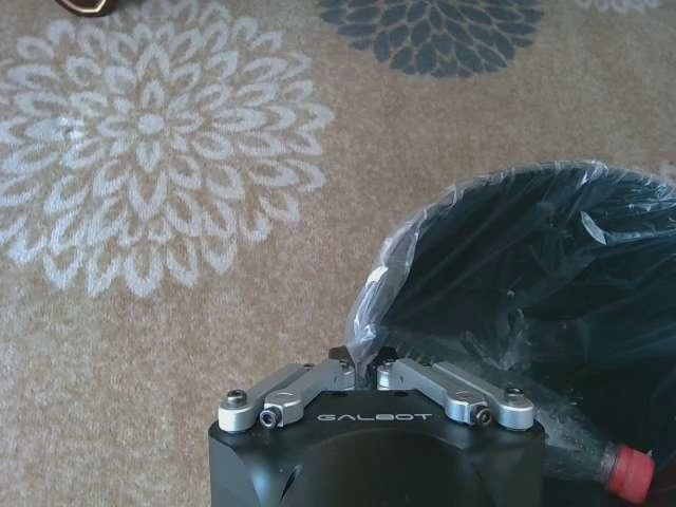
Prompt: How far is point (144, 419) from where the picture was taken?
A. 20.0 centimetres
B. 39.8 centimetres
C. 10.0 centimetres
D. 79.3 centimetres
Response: B

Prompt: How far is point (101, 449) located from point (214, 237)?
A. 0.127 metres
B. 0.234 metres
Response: B

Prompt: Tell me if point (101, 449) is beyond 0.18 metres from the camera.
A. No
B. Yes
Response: B

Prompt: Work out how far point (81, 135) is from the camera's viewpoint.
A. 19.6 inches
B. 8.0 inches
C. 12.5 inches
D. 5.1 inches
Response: A

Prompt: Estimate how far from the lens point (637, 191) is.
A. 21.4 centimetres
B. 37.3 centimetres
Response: A

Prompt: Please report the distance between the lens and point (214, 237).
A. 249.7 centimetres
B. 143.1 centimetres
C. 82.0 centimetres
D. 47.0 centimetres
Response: D

